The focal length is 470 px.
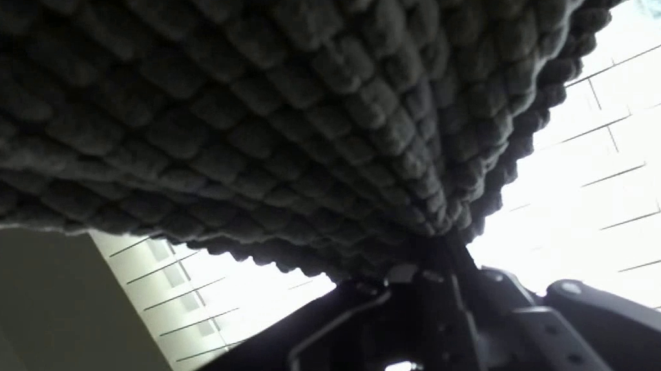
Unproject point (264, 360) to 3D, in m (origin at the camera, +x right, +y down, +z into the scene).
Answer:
(-0.013, 0.035, 0.093)

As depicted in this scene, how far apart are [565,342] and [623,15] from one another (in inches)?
14.85

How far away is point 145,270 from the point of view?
25.21 inches

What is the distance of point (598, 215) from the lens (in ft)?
1.377

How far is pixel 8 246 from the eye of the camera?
2.308 ft

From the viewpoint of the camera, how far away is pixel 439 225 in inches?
5.20

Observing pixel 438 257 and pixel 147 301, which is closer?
pixel 438 257

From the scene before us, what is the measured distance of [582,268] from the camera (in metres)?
0.437

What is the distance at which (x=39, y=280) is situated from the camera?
0.703 meters

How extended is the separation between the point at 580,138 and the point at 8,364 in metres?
0.920

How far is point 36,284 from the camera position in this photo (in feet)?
2.325

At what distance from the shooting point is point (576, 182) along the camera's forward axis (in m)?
0.420

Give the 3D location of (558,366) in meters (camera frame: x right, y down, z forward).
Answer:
(0.041, 0.033, 0.083)

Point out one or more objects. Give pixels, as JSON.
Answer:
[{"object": "grey pillow", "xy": [318, 112]}]

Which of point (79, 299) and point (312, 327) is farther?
point (79, 299)

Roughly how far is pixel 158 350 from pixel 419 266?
632 mm

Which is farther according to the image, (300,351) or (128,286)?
(128,286)

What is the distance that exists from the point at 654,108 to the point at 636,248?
0.123 metres
